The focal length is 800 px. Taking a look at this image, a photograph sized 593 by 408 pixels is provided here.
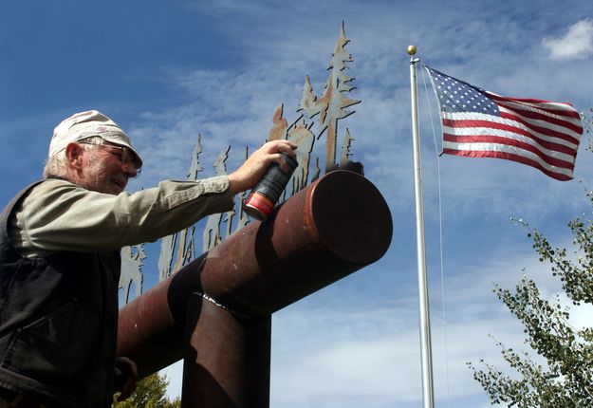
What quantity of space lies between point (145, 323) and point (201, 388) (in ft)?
2.06

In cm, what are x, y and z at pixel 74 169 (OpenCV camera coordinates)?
(-80, -12, 288)

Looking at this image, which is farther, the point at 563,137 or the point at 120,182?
the point at 563,137

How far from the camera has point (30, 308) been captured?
247cm

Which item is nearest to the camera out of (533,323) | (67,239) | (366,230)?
(67,239)

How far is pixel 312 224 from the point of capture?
287 cm

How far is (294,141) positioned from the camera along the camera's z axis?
14.1 feet

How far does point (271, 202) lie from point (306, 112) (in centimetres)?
180

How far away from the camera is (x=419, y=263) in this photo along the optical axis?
7.95 metres

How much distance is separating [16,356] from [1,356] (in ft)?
0.14

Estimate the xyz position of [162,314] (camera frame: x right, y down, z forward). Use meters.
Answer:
(-0.61, 0.50, 3.65)

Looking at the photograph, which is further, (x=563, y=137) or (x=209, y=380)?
(x=563, y=137)

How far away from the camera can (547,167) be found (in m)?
8.48

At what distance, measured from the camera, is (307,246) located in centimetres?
290

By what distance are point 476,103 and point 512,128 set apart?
0.51 meters

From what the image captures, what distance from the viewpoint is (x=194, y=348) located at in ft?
10.9

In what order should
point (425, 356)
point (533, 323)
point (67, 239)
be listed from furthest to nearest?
1. point (533, 323)
2. point (425, 356)
3. point (67, 239)

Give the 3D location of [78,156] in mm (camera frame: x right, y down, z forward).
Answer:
(-791, -174, 2896)

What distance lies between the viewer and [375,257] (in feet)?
9.89

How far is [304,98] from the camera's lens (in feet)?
16.0

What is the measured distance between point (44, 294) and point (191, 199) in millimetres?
555

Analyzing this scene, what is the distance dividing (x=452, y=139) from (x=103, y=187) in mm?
5943
